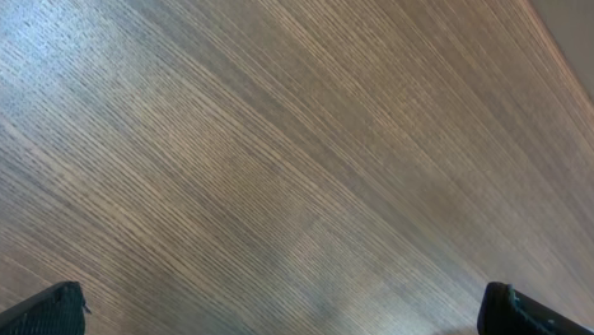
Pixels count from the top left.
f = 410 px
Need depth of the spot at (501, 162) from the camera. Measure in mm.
379
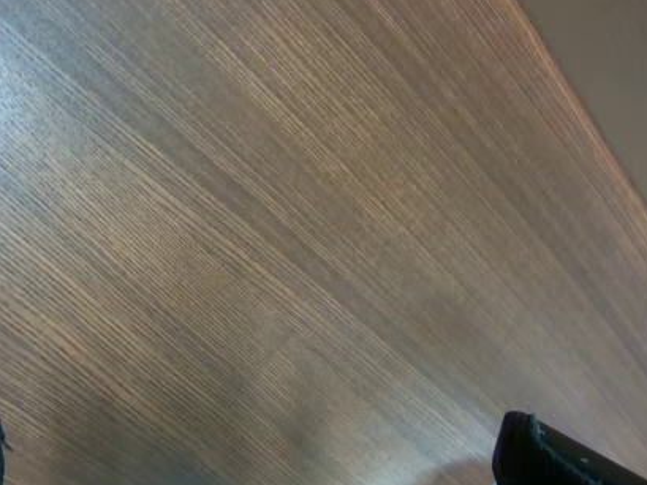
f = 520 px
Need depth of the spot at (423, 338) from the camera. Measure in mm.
360
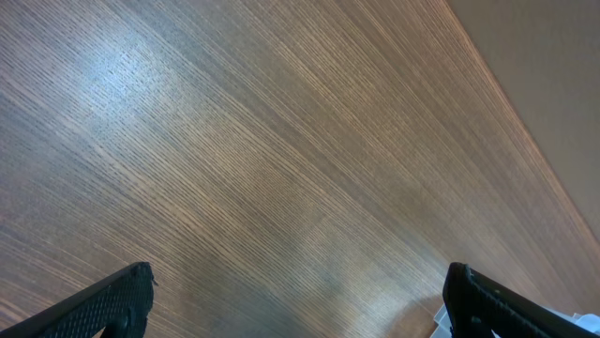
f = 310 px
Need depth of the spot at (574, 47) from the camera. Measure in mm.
298
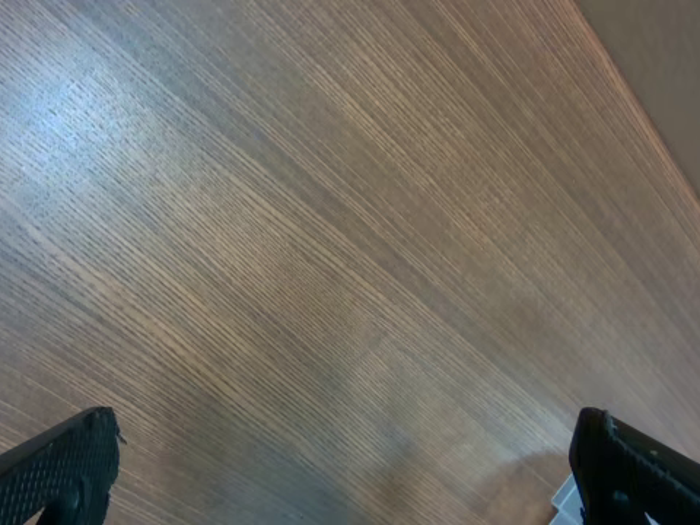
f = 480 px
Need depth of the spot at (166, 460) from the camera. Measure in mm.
273
